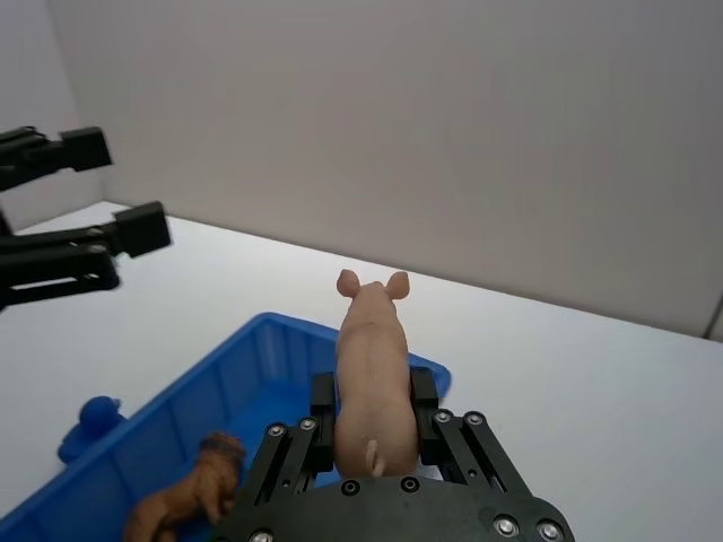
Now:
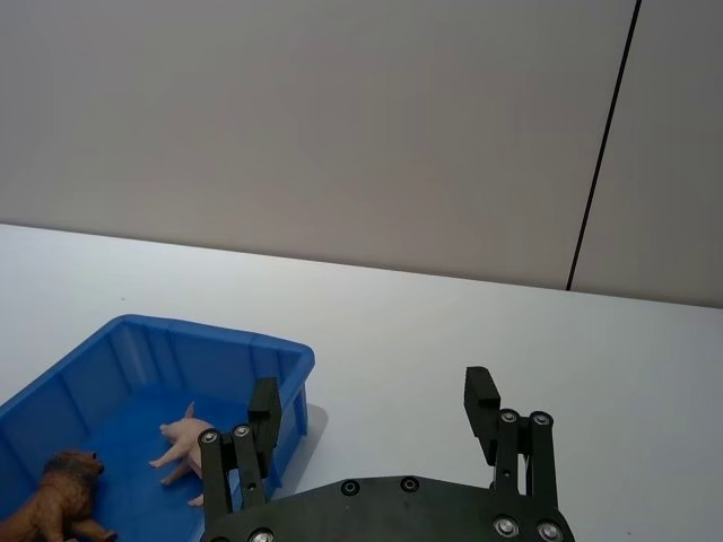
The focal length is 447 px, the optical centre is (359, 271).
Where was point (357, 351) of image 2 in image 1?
[475, 374]
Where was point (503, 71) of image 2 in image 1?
[664, 102]
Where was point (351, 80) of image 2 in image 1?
[494, 102]
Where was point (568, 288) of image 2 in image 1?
[706, 336]
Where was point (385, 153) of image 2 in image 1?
[519, 176]
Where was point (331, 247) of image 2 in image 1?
[447, 264]
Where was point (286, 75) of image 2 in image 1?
[427, 93]
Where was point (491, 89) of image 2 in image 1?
[648, 120]
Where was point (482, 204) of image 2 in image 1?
[618, 238]
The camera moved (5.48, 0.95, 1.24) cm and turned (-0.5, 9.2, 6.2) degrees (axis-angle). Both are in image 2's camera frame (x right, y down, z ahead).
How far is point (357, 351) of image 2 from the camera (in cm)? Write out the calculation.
Same point in image 1: (475, 374)
Lens distortion: small
Without the rotation = (475, 374) rotated by (0.5, -9.2, -6.2) degrees = (411, 358)
Shift in x = 411 − 357 = 54 px
Pixels from centre = 411 − 359 = 52 px
Depth = (focal length × move right − pixels from centre × move ahead) ÷ shift = (447 × 5.48 − 52 × 1.24) ÷ 54 = (2449.56 − 64.48) ÷ 54 = 2385.08 ÷ 54 = 44.2 cm
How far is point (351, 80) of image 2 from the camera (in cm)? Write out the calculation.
Same point in image 1: (494, 102)
Lens distortion: small
Without the rotation = (494, 102) rotated by (0.5, -9.2, -6.2) degrees = (401, 93)
Shift in x = 401 − 351 = 50 px
Pixels from centre = 401 − 359 = 42 px
Depth = (focal length × move right − pixels from centre × move ahead) ÷ shift = (447 × 5.48 − 42 × 1.24) ÷ 50 = (2449.56 − 52.08) ÷ 50 = 2397.48 ÷ 50 = 47.9 cm
